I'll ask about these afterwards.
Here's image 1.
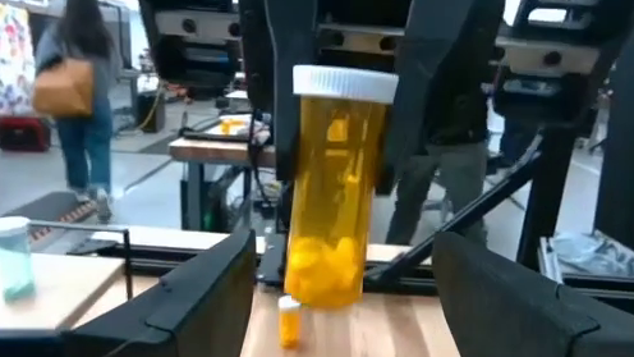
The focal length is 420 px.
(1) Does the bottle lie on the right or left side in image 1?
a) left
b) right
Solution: a
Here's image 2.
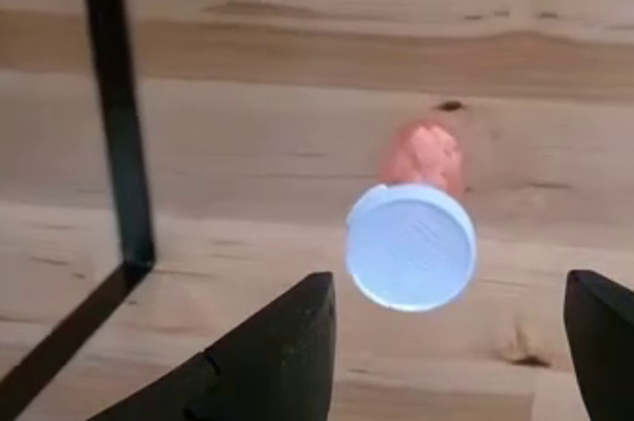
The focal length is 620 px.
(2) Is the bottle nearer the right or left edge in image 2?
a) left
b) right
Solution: b
